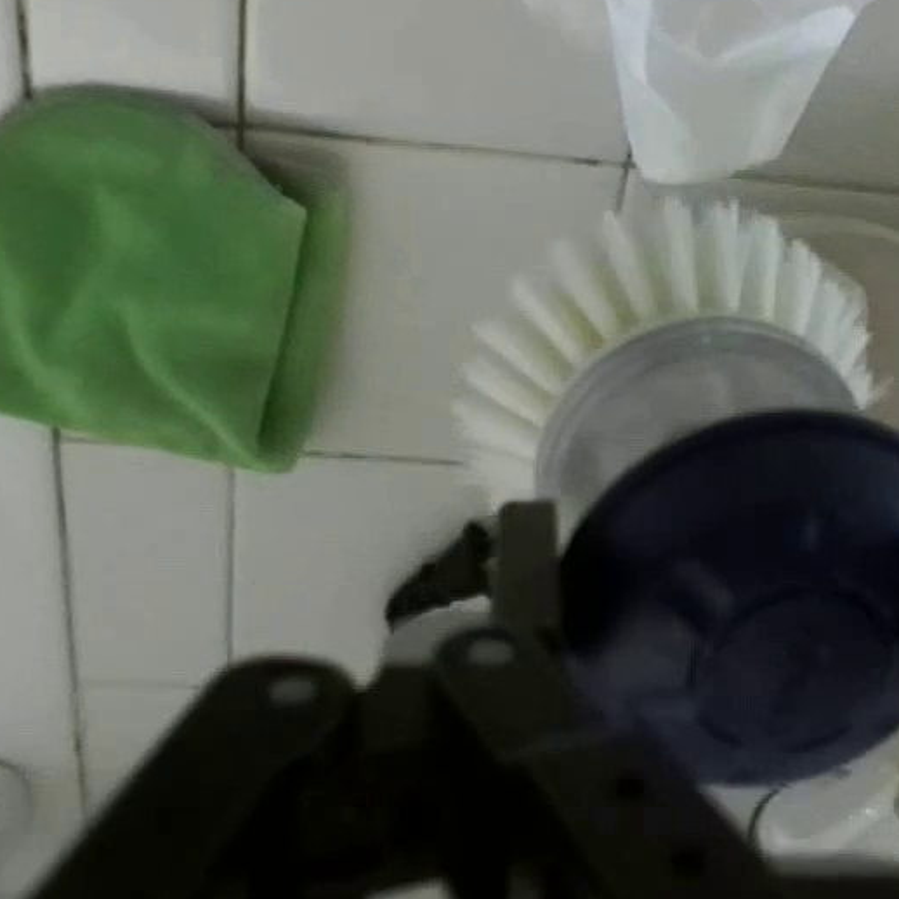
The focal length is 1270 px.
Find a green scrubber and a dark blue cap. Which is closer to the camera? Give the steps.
Green scrubber: pixel (111, 304), depth ~ 35.9 cm
Dark blue cap: pixel (761, 556), depth ~ 15.1 cm
Comparison: 15.1 < 35.9
Closer to the camera: dark blue cap
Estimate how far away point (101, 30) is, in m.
0.338
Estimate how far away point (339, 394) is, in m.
0.409
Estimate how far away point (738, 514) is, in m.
0.152
